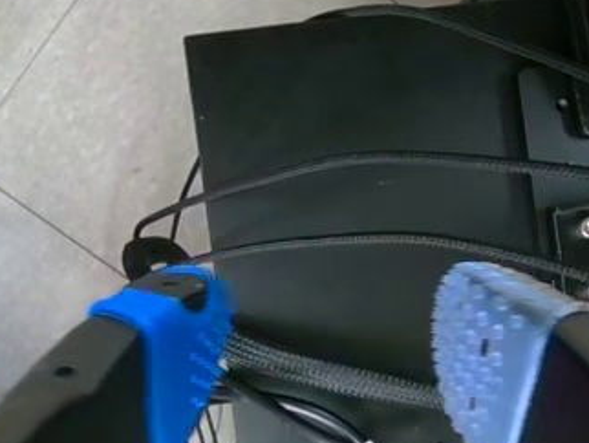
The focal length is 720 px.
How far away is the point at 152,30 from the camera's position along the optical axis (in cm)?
89.7

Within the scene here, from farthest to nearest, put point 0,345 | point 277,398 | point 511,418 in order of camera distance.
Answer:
point 0,345
point 277,398
point 511,418

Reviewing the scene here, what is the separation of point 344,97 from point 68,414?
29.2 centimetres

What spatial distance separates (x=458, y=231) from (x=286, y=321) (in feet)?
0.321

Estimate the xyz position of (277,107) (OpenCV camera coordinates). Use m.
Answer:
(-0.009, -0.057, 0.363)

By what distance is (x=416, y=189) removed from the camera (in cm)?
36.5

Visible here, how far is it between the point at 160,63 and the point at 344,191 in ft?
1.950

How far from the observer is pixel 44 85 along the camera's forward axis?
0.886 m

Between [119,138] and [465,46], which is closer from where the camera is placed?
[465,46]

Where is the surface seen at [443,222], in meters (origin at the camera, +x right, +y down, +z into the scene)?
(0.075, 0.001, 0.366)

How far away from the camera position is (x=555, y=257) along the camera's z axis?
0.357m

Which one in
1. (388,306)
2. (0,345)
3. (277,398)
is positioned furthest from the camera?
(0,345)

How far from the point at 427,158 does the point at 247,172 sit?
122mm

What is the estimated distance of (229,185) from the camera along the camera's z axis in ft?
1.111

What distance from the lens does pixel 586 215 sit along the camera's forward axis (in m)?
0.353

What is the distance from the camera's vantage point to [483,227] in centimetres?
36.7

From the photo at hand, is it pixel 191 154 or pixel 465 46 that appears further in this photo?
pixel 191 154

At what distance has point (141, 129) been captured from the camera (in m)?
0.892

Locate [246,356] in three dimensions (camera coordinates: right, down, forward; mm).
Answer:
(-23, 64, 339)

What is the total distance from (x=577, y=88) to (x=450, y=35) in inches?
2.62

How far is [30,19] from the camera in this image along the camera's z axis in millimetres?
887

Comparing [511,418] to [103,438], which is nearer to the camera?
[103,438]

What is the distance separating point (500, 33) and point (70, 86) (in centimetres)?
64.7
